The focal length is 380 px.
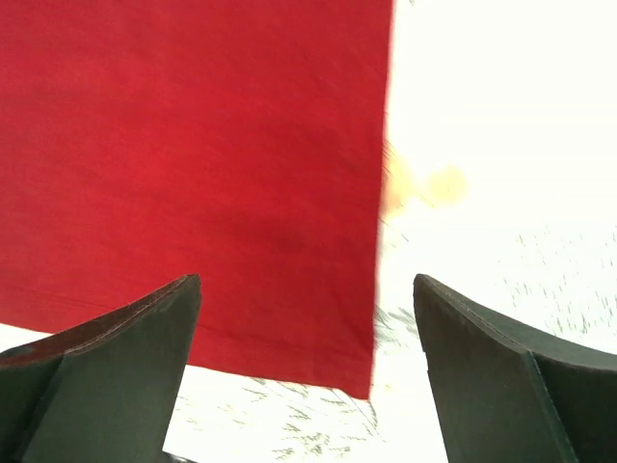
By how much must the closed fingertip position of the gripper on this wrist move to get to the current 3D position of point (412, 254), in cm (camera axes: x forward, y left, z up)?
(6.4, -5.9, 0.9)

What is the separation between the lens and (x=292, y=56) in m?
0.196

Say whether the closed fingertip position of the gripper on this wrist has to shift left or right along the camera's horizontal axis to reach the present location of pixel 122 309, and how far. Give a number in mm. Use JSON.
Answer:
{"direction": "left", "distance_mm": 51}

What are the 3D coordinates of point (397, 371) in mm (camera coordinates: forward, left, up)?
(233, -55, -84)

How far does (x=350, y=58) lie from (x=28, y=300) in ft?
0.908

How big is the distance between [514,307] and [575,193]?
2.65 inches

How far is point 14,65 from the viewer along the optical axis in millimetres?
229

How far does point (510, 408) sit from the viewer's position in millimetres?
78

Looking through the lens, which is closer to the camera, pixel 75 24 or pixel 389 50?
pixel 389 50

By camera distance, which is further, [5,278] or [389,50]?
[5,278]

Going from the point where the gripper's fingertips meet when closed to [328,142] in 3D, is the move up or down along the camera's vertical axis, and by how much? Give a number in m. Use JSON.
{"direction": "up", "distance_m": 0.069}

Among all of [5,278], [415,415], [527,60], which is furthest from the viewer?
[5,278]

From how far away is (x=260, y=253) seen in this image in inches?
8.96

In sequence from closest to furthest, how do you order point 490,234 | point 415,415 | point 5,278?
point 490,234, point 415,415, point 5,278

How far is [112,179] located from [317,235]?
13.4 cm

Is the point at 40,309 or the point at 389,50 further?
the point at 40,309

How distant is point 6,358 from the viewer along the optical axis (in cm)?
6.8

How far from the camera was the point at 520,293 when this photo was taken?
0.679 feet

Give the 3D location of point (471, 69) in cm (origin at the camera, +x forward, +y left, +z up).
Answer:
(18.4, -8.0, 8.1)

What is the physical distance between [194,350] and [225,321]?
0.034 meters

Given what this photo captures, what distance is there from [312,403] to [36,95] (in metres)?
0.263

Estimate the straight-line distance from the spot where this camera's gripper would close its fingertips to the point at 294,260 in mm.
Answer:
76

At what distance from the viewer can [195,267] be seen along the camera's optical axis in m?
0.239

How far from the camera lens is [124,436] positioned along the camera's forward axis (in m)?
0.089

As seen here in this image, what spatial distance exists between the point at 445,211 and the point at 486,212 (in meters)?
0.021

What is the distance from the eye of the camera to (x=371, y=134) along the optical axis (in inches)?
7.87

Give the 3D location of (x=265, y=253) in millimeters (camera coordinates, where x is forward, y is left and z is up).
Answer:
(227, 26, -10)
